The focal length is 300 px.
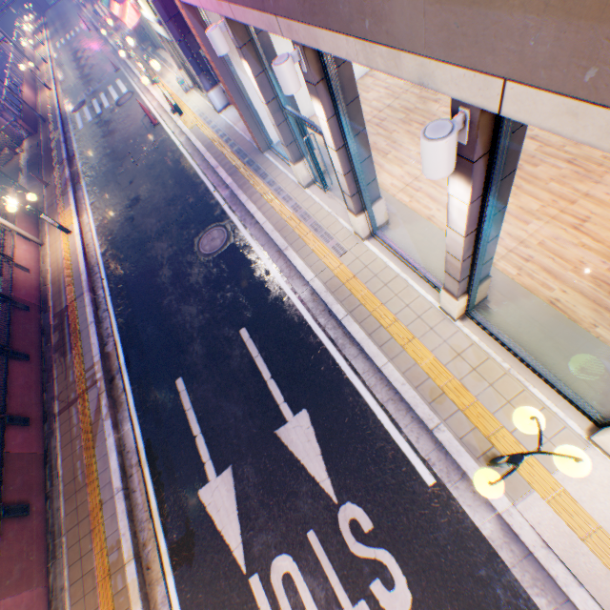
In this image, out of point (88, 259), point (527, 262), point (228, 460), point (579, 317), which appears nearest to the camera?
point (579, 317)

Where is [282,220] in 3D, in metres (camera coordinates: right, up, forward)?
(-0.65, 2.46, 8.88)

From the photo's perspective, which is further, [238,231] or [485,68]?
[238,231]

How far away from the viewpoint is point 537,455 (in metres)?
4.61

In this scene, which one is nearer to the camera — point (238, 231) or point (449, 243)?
point (449, 243)

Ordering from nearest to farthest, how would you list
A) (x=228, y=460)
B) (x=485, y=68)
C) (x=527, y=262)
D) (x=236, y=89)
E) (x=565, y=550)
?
(x=485, y=68) < (x=565, y=550) < (x=527, y=262) < (x=228, y=460) < (x=236, y=89)

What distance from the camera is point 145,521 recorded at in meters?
6.57

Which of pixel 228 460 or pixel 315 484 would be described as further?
pixel 228 460

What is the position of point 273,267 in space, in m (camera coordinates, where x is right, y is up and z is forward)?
(-0.89, 1.05, 8.50)

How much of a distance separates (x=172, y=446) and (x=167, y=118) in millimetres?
15870

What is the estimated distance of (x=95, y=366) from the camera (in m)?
9.02

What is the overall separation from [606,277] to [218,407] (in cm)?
805

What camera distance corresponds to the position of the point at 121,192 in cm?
1387

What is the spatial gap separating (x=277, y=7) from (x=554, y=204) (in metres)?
6.15

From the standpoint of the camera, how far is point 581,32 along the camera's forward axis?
1603 millimetres

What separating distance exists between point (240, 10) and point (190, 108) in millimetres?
11842

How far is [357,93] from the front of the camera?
33.8ft

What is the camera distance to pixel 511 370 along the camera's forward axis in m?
5.20

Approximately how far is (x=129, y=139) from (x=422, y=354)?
60.3 feet

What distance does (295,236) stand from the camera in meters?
8.41

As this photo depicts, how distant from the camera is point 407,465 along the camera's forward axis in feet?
17.5

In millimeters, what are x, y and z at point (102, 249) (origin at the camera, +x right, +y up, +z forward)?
(-8140, 2241, 12258)

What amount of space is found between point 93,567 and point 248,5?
10661 mm
